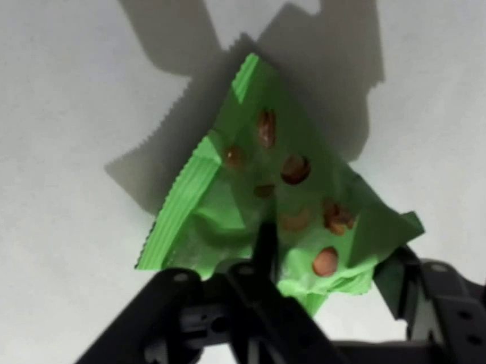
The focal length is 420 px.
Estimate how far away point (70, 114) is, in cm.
14.2
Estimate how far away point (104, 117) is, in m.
0.144
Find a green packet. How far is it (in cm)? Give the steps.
Position in the image: (264, 172)
Endpoints: (190, 158), (375, 265)
Size in pixels = sqrt((375 - 190)**2 + (265 - 158)**2) = 214 px
Physical size ~ 7.2 cm
Distance from the camera = focal length * physical size / size in pixels = 420 * 7.2 / 214 = 14.1 cm
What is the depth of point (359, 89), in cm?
15.2
